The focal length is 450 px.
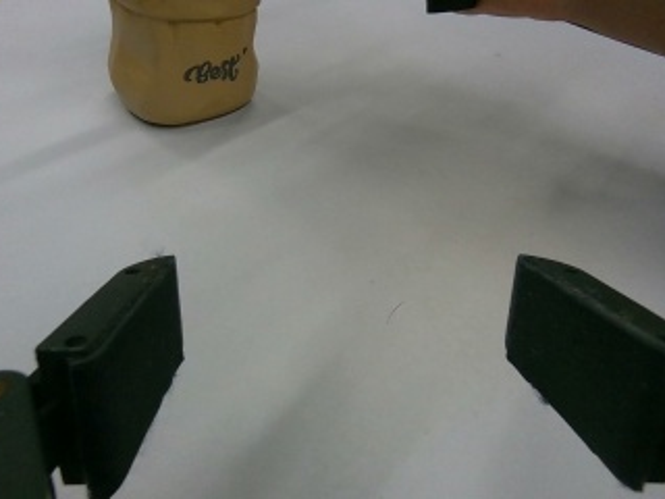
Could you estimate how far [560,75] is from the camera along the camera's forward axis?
393mm

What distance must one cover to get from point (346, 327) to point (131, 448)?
115 millimetres

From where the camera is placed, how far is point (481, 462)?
0.502ft

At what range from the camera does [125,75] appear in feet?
0.763

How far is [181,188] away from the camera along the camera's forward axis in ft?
0.722

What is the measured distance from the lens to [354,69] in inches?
13.43

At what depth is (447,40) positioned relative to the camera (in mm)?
412

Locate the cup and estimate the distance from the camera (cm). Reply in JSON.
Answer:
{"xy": [183, 63], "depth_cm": 22.5}

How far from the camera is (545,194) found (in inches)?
10.58

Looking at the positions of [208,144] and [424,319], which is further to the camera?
[208,144]

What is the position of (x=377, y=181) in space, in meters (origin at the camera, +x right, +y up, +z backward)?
(0.024, 0.037, -0.249)

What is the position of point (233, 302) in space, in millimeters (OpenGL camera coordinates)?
(-40, -21, -179)

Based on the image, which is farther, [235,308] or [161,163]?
[161,163]

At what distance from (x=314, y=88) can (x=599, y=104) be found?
230mm

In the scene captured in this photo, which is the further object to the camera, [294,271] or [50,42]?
[50,42]

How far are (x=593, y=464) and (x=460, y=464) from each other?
4.9 cm

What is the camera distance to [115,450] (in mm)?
67

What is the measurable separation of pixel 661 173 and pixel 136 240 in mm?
327
